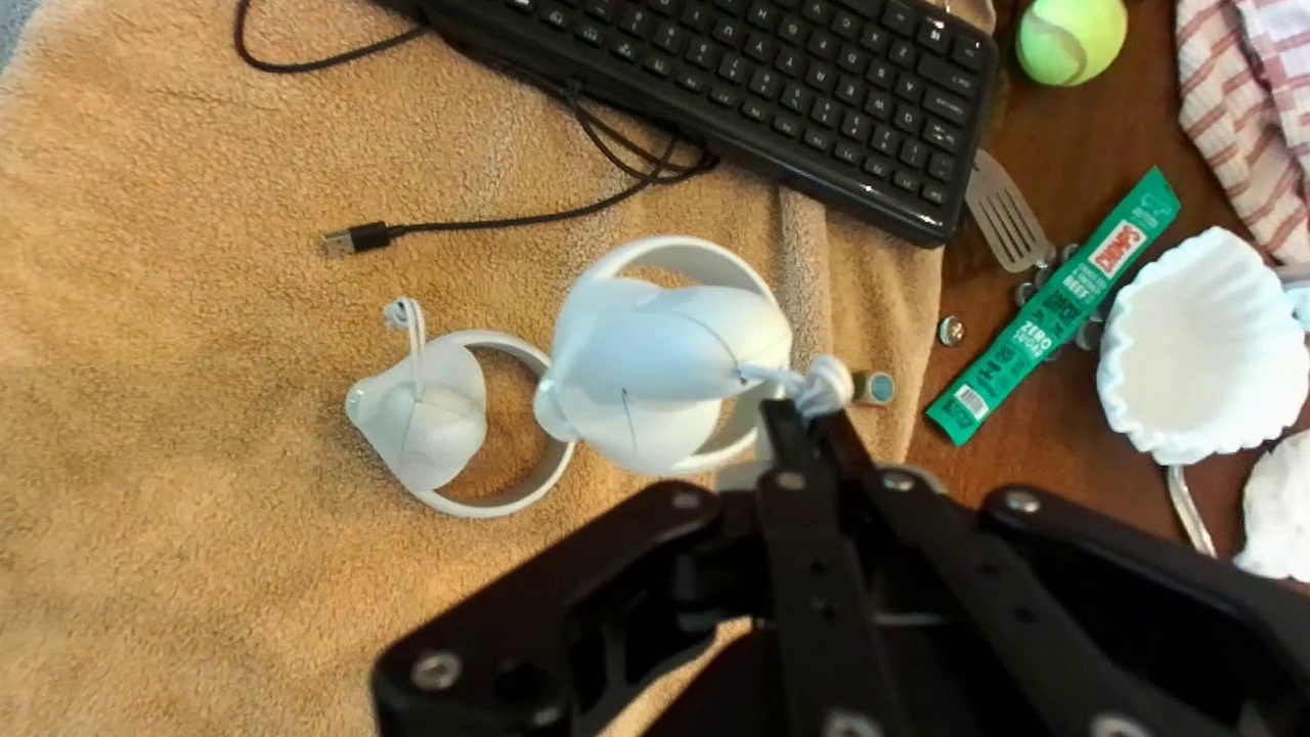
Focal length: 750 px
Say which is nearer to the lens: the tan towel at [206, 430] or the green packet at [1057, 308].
tan towel
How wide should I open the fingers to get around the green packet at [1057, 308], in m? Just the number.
0.035
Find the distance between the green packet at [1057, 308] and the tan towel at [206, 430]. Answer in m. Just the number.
0.495
